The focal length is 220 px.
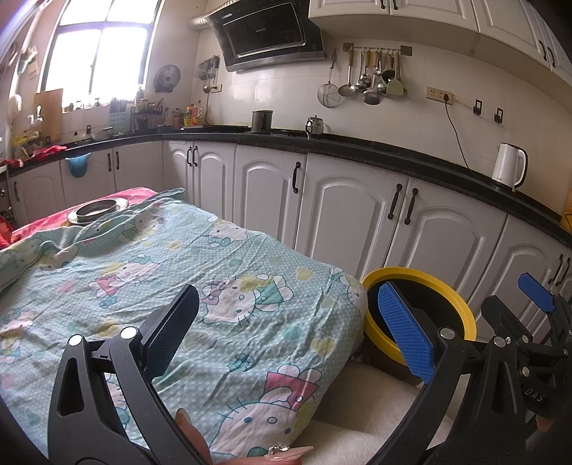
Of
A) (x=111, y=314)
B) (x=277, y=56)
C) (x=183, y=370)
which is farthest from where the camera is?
(x=277, y=56)

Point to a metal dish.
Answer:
(97, 209)

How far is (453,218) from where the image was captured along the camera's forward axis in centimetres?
57.1

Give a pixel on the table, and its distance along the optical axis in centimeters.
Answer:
(150, 250), 33.6 centimeters

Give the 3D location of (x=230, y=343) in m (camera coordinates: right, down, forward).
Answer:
(-0.059, 0.122, 0.207)

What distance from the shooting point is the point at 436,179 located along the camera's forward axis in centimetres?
56.5

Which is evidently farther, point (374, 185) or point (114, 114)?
point (114, 114)

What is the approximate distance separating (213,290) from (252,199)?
805 mm

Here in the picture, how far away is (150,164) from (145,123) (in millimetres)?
591

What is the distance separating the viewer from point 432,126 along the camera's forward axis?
912mm

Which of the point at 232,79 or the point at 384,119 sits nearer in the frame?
the point at 384,119

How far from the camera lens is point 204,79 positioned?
67.65 inches

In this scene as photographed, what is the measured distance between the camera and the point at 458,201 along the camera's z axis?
0.546 meters

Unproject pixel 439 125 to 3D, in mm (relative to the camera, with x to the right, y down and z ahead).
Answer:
(837, -557, 884)

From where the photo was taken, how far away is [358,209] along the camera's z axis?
77.1cm

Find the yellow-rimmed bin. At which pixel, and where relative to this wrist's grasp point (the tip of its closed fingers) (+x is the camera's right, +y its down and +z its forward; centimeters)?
(454,297), offset (37.9, 12.1, 23.8)

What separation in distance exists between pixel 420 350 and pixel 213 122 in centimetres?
215.8

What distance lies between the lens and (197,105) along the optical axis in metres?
1.713

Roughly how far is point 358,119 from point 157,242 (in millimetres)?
1240

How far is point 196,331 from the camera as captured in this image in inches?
8.36
